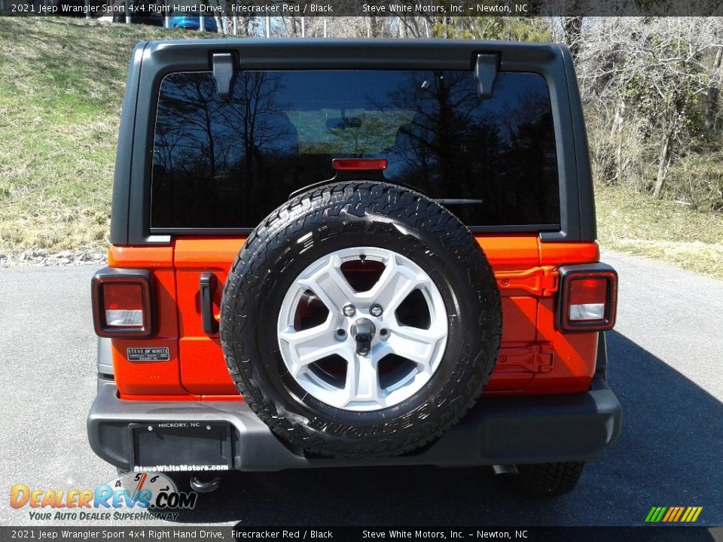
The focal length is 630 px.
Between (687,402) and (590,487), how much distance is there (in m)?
1.49

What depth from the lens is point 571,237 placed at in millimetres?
2469

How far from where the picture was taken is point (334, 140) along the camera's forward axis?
98.2 inches

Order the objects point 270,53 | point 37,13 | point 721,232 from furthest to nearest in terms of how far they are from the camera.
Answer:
point 37,13 → point 721,232 → point 270,53

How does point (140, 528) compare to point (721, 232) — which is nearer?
point (140, 528)

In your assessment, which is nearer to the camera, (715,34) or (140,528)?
(140,528)

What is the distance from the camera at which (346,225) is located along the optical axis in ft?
6.77

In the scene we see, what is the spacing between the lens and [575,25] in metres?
16.9

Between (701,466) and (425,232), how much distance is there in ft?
7.80

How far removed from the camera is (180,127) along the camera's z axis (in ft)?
7.84

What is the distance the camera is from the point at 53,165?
13.0m

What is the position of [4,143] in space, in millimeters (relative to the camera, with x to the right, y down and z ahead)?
(-7746, -2773, 13734)

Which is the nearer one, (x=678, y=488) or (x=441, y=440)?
(x=441, y=440)

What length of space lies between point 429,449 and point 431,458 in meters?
0.04

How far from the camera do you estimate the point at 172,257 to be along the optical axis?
2357 mm

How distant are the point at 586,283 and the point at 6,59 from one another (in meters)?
20.6

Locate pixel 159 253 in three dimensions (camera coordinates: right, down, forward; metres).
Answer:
(-0.76, -0.07, 2.36)

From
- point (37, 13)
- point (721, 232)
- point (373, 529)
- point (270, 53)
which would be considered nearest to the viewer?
point (270, 53)

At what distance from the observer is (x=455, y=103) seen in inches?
96.6

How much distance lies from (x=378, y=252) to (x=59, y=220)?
9560mm

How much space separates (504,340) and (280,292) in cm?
95

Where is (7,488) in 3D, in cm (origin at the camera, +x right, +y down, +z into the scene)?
(-175, 107, 312)

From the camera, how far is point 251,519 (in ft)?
9.44
